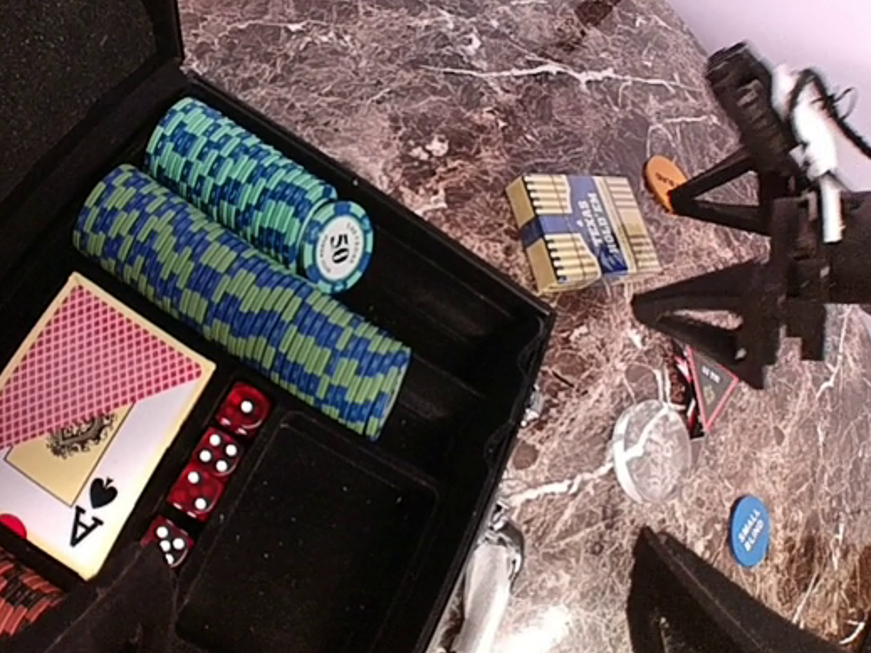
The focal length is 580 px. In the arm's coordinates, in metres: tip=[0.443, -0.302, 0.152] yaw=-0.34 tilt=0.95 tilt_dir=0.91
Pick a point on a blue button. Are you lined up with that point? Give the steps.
Blue button: pixel (751, 529)
Where the gripper would land if lowered straight down: (263, 554)
Error right in the image ≈ 0.313 m
Error up in the image ≈ -0.010 m (as if seen from straight overhead; perspective puts the point's pixel above the landing spot)
Image right, in the arm's axes = (cos(yaw), sin(yaw)) = (cos(-0.34), sin(-0.34)) = (0.943, -0.333)
Image up, in the arm's axes = (-sin(yaw), cos(yaw)) = (0.333, 0.943)
Move = error right × image right + error up × image up = 0.313 × (0.943, -0.333) + (-0.010) × (0.333, 0.943) = (0.292, -0.114) m
Target = tip + move = (0.443, -0.302) + (0.292, -0.114) = (0.735, -0.416) m
Distance to move = √(0.292² + (-0.114)²) = 0.313 m
Lined up (within 0.02 m)? 0.313 ≥ 0.02, so no
